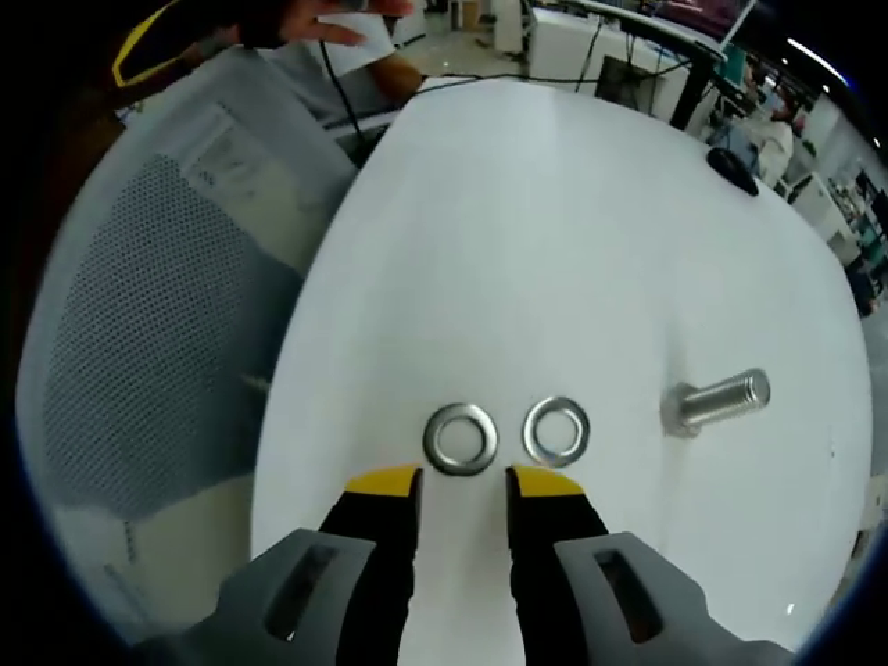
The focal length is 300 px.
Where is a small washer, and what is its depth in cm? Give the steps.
Pixel: (448, 465)
Edges: (423, 439), (497, 439)
Size in the image = 497 - 423 = 74 px
Actual size ≈ 3.5 cm
Depth = focal length × actual size / size in the image = 300 × 3.5 / 74 = 14.2 cm
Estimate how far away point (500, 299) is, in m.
0.161
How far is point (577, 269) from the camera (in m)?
0.167
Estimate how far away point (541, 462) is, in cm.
12.8
